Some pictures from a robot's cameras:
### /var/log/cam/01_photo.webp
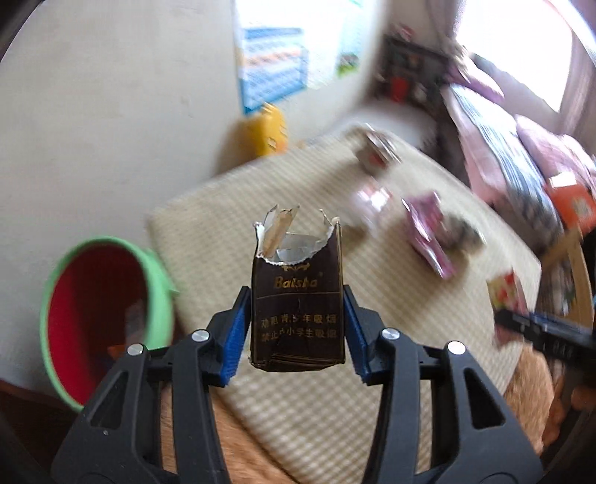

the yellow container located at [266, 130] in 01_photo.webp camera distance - 0.63 metres.
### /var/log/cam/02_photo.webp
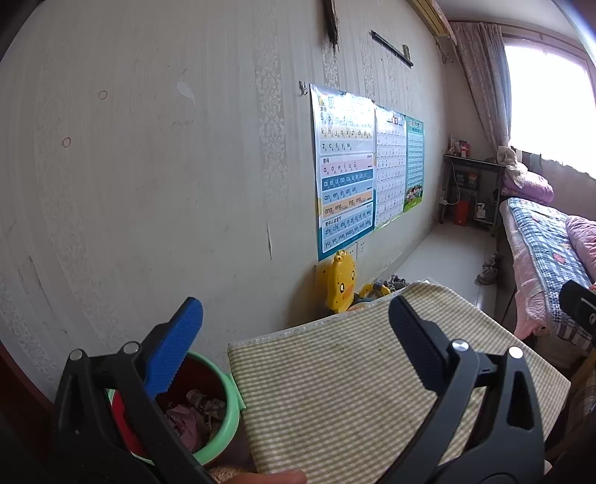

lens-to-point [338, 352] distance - 0.38 metres.
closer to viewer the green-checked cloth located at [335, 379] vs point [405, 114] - The green-checked cloth located at [335, 379].
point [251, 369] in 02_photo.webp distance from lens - 0.35 metres.
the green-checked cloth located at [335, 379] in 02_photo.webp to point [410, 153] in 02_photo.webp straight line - 1.29 metres.
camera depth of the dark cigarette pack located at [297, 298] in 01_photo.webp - 0.11 metres.
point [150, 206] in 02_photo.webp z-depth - 0.39 metres.
